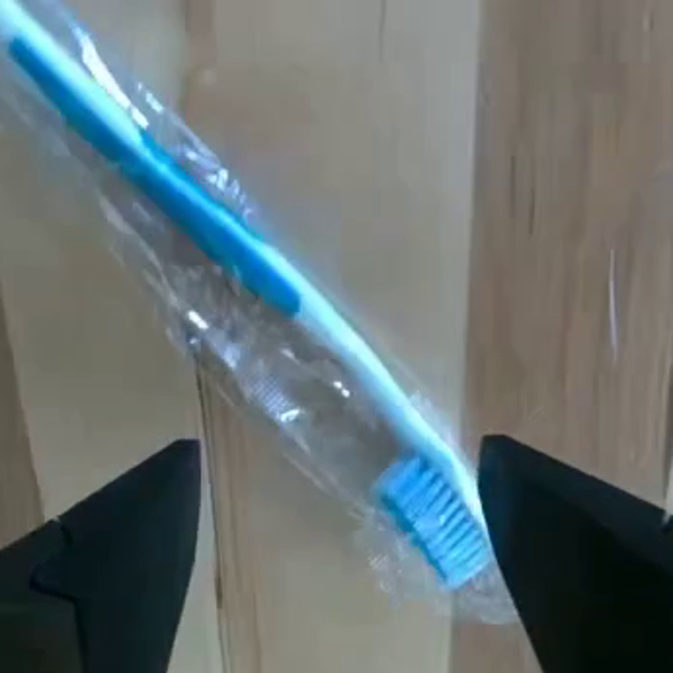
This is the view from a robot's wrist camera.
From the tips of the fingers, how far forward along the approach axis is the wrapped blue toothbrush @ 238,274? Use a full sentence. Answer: Looking down the gripper's axis, the fingertips are behind the wrapped blue toothbrush @ 238,274 by 6 mm.
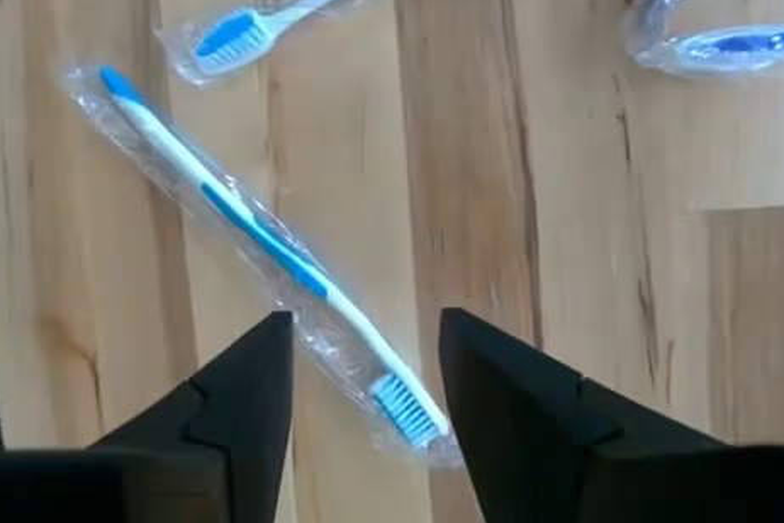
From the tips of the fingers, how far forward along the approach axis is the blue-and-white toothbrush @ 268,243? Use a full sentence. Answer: Looking down the gripper's axis, the fingertips are behind the blue-and-white toothbrush @ 268,243 by 85 mm.
